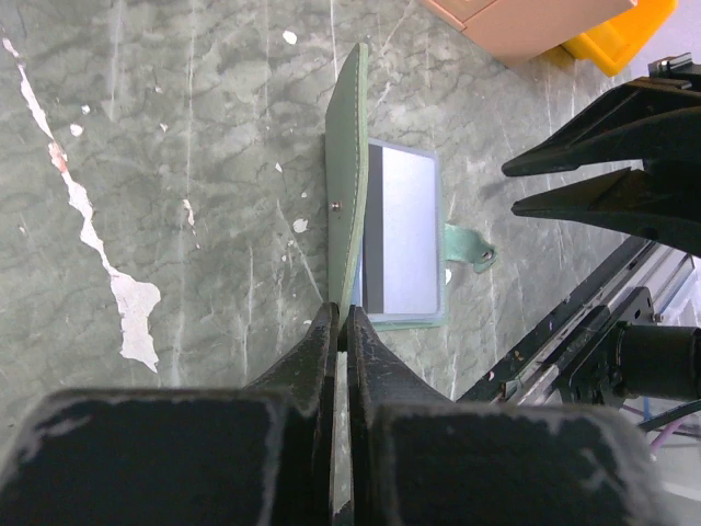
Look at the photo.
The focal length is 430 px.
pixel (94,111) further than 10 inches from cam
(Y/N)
N
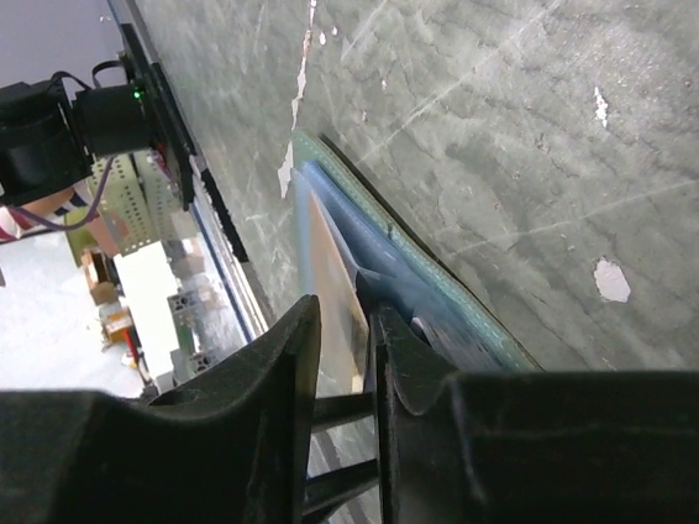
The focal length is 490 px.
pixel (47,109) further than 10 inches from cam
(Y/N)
Y
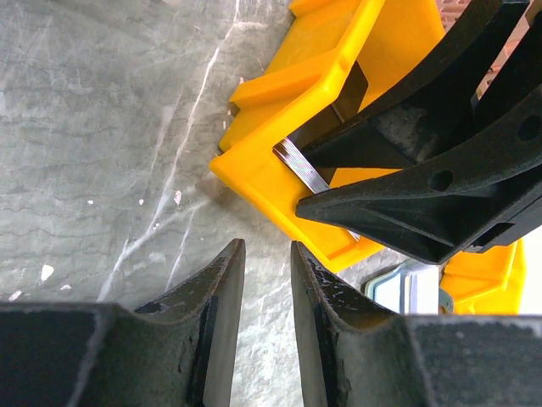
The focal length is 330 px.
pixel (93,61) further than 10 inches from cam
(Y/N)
N
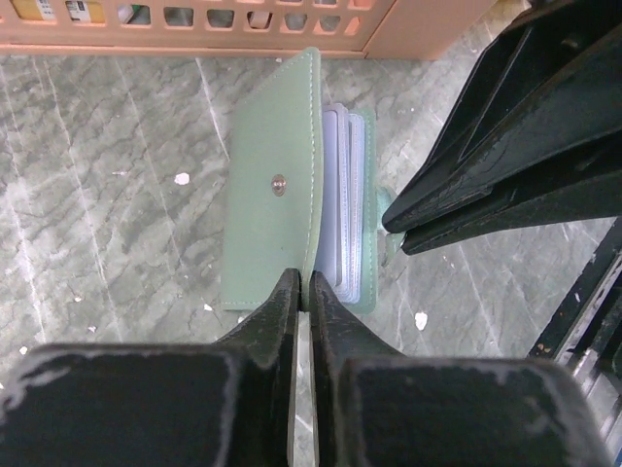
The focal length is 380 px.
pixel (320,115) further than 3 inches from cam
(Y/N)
Y
